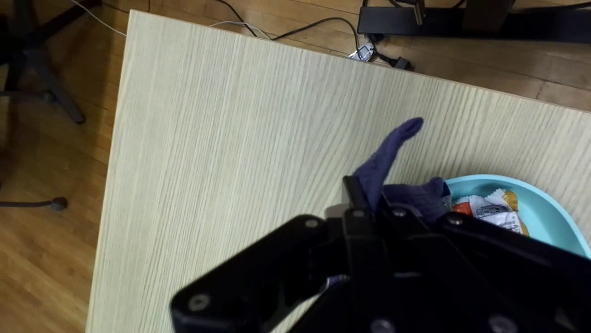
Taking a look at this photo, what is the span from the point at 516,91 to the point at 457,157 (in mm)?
759

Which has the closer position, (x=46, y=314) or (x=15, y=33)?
(x=15, y=33)

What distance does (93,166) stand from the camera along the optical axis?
4.986 feet

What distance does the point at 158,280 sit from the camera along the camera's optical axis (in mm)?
434

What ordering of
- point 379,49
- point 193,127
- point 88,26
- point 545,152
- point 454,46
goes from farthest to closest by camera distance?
1. point 88,26
2. point 379,49
3. point 454,46
4. point 193,127
5. point 545,152

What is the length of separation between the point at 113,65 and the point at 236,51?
1307 mm

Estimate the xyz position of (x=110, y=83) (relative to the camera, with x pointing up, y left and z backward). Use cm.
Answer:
(33.8, 80.0, -143.2)

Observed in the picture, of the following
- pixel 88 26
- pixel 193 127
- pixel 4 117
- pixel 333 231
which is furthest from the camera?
pixel 4 117

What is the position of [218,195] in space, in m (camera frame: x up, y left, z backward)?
(-0.038, 0.092, -0.385)

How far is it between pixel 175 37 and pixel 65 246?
5.593ft

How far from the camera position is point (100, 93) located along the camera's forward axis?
146.1 centimetres

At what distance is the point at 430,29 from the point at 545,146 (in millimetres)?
718

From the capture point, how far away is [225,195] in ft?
1.251

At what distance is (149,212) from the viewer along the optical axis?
16.88 inches

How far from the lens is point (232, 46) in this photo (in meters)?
0.359

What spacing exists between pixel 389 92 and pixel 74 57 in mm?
1674

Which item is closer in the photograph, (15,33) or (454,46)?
(454,46)

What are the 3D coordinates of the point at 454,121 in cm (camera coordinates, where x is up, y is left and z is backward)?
(3.5, -13.2, -28.5)

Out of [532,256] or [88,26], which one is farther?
[88,26]

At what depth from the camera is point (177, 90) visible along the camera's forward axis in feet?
1.289

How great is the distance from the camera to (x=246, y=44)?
1.154ft

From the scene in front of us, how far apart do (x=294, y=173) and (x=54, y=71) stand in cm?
172.9

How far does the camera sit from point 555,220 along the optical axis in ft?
0.812
